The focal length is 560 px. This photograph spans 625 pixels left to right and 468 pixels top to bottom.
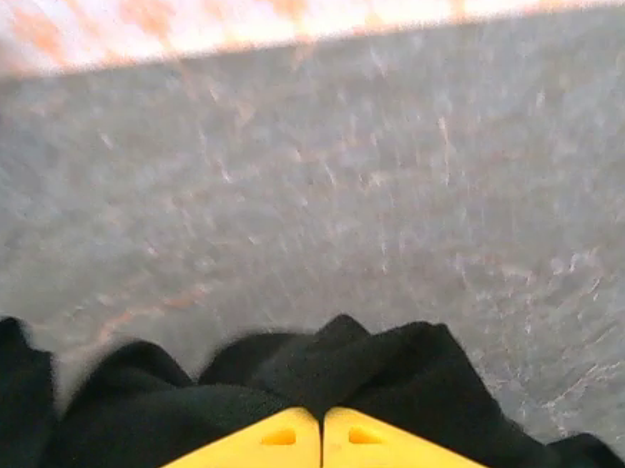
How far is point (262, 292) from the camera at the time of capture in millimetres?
373

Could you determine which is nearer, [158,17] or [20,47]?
[158,17]

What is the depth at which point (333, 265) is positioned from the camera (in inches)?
14.40

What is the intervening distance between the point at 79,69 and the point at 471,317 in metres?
0.48

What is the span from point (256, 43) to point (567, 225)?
32.0 centimetres

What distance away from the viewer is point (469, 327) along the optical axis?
0.32m

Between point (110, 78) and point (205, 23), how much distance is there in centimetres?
11.5

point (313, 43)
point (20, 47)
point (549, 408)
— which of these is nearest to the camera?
point (549, 408)

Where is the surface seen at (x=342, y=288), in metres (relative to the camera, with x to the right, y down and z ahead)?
(0.019, 0.034, 0.355)

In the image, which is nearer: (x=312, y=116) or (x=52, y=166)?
(x=312, y=116)

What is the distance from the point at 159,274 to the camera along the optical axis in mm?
411

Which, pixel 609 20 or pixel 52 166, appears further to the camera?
pixel 52 166

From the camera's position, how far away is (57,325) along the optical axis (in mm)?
418

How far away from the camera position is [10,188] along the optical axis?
521mm

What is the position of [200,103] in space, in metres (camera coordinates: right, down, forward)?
(-0.098, -0.115, 0.493)

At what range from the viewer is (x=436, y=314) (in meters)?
0.33

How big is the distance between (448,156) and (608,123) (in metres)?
0.10

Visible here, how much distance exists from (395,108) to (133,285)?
0.768ft

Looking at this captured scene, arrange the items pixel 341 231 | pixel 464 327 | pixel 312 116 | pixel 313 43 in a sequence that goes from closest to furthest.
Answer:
pixel 464 327 < pixel 341 231 < pixel 312 116 < pixel 313 43

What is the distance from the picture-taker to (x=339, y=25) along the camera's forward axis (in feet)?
1.58

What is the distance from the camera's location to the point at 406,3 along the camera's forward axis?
0.46 metres

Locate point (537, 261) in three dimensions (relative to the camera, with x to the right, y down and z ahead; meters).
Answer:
(0.131, 0.016, 0.322)

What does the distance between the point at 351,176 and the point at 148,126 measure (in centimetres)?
21.0
